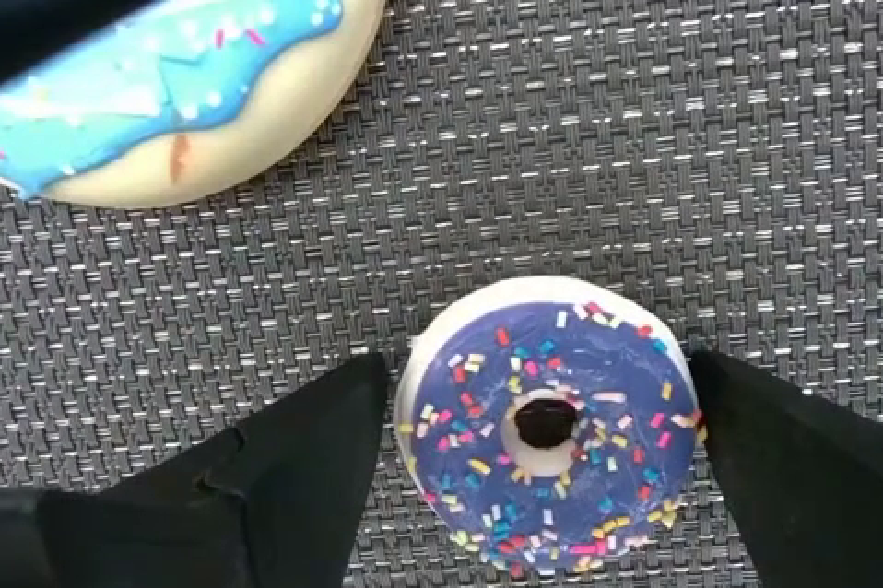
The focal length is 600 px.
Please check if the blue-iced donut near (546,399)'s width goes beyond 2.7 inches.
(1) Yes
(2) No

(2) No

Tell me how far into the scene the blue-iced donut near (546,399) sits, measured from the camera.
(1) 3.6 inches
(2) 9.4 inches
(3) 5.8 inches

(1) 3.6 inches

